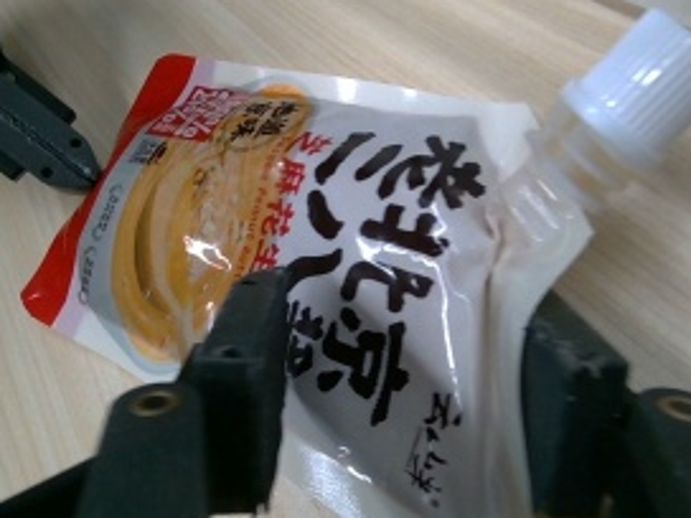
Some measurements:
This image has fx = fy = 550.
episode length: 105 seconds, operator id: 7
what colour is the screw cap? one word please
white
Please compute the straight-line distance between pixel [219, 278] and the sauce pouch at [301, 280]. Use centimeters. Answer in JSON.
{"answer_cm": 3.5}
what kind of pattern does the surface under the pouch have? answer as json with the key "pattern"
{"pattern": "wood grain"}
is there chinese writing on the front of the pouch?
yes, there's chinese writing on the front.
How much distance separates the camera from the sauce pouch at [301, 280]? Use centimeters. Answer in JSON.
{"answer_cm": 9.8}
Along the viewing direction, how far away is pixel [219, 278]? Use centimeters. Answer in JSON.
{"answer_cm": 12.6}
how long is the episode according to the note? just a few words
105 seconds
